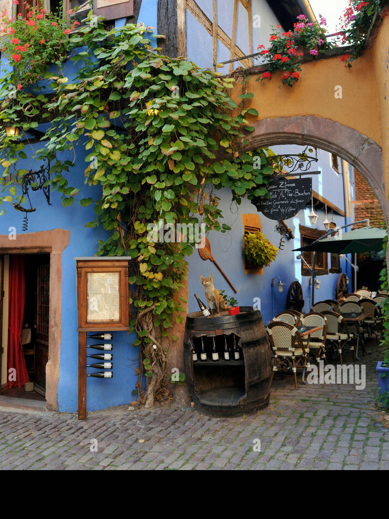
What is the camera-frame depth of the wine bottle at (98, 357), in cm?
511.7
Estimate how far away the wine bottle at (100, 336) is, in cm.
517.2
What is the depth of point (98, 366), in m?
5.102
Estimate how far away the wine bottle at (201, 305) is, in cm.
513.7
